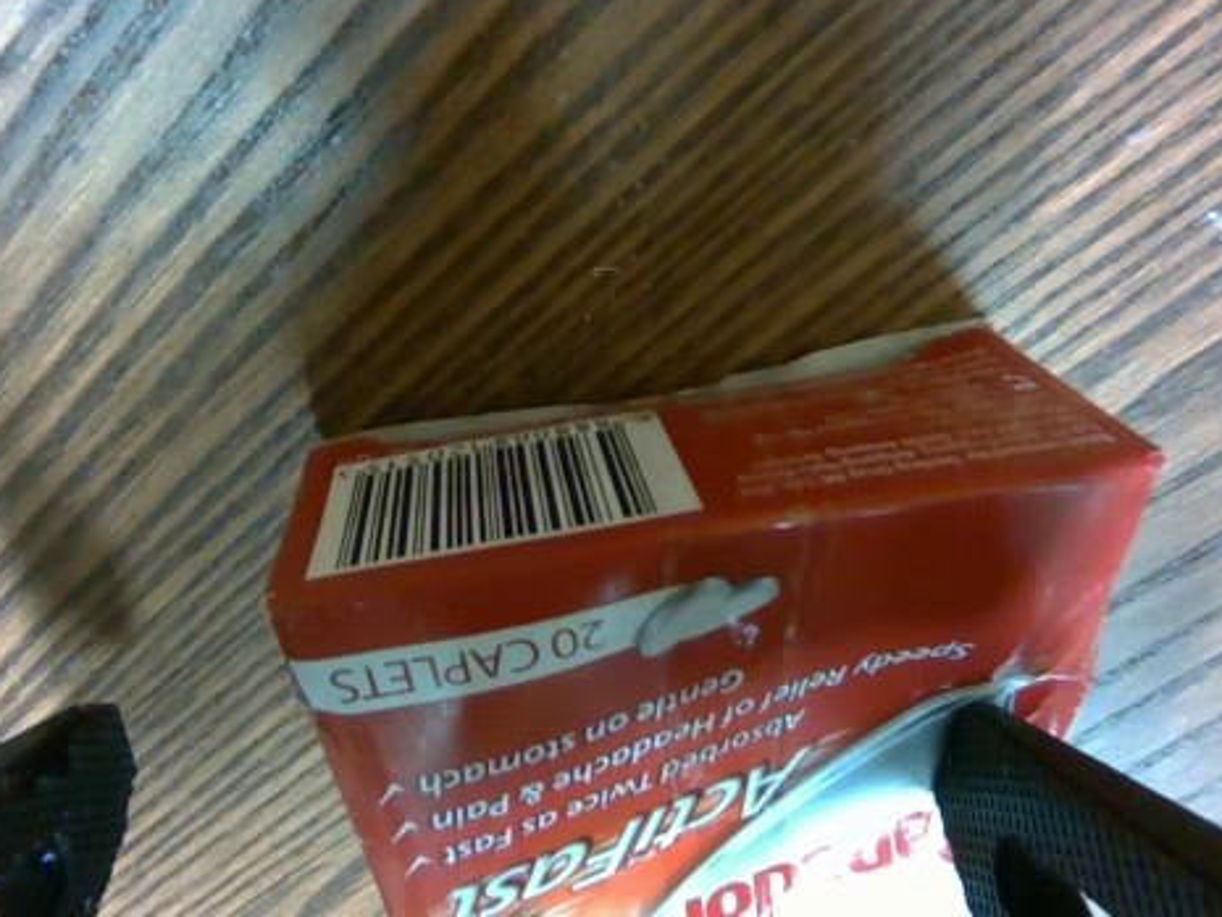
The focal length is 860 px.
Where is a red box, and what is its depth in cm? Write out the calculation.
Location: (616, 603)
Endpoints: (312, 709), (1120, 557)
Size in the image = √((1120 − 312)² + (709 − 557)²) = 822 px
Physical size ≈ 6.7 cm
Depth = focal length × physical size / size in the image = 860 × 6.7 / 822 = 7.0 cm
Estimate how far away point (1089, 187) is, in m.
0.082
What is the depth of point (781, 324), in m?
0.088
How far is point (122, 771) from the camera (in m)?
0.096
